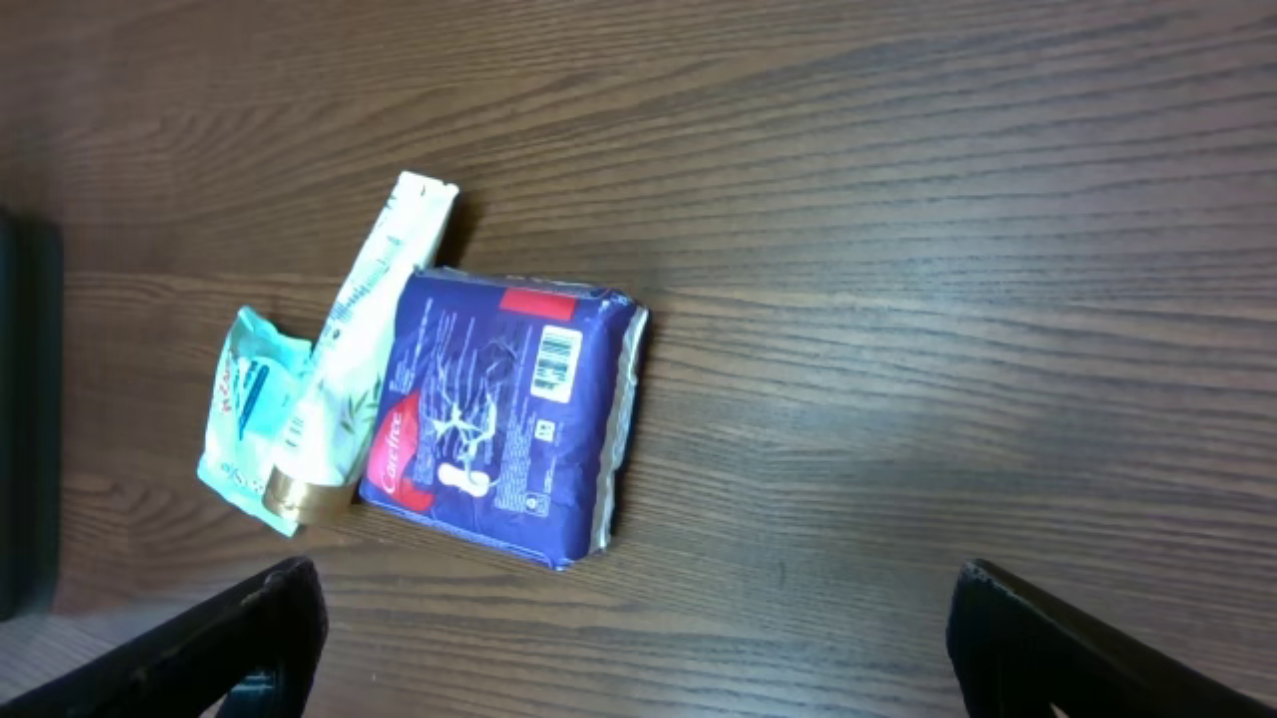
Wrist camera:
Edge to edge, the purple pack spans 0.125 m.
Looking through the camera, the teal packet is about 0.401 m away.
